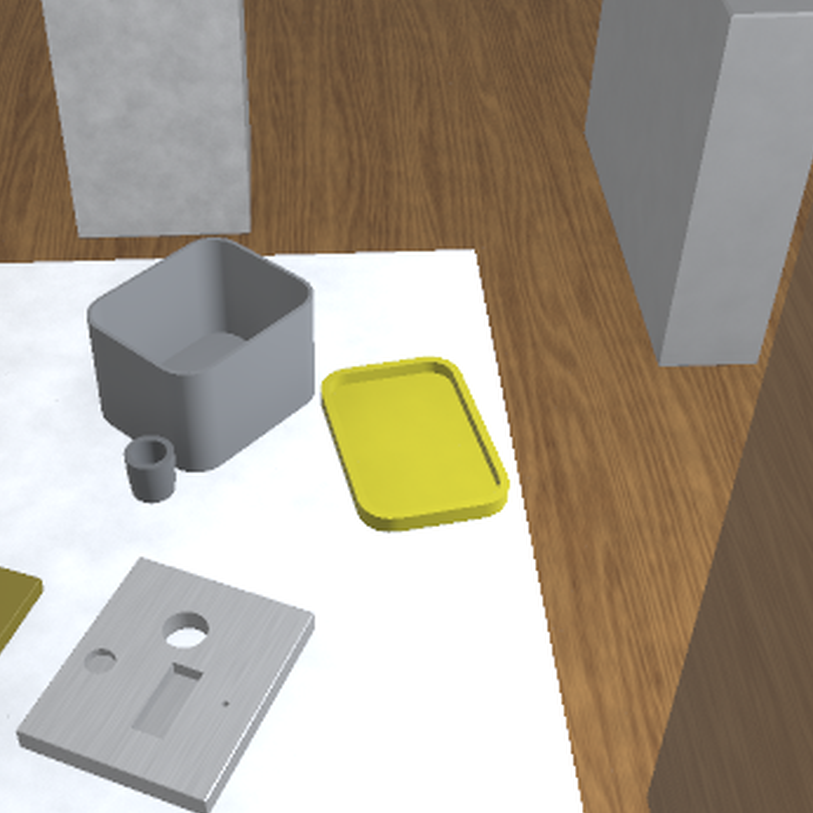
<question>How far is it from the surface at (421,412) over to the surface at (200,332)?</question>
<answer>7.4 inches</answer>
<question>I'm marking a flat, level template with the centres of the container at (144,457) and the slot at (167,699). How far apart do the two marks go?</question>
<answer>7.7 inches</answer>
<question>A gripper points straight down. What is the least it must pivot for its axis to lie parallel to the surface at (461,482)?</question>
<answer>90 deg</answer>
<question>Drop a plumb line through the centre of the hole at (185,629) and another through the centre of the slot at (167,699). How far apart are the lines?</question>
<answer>2.1 inches</answer>
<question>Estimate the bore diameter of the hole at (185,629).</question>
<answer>1.1 inches</answer>
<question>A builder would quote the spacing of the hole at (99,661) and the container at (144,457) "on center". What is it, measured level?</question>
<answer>6.6 inches</answer>
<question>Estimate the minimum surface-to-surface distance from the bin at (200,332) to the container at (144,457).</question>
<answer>0.3 inches</answer>
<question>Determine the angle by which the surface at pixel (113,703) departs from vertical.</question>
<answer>90 deg</answer>
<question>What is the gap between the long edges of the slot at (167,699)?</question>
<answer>0.8 inches</answer>
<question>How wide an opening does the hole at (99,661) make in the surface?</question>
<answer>0.8 inches</answer>
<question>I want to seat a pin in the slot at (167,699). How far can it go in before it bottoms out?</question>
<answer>0.4 inches</answer>
